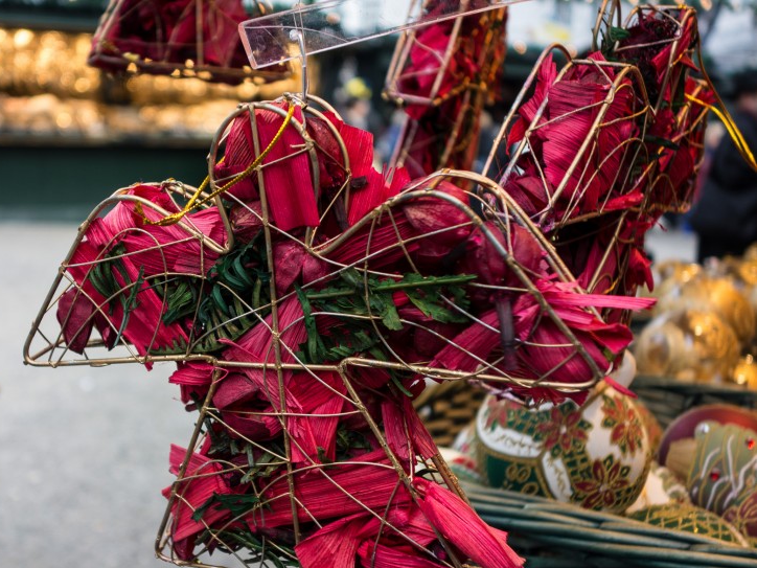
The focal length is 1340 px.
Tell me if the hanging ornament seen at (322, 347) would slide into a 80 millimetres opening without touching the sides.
nope
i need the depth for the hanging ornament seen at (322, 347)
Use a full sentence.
The depth of the hanging ornament seen at (322, 347) is 456 millimetres.
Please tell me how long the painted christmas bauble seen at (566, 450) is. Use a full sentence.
At full length, the painted christmas bauble seen at (566, 450) measures close to 74 millimetres.
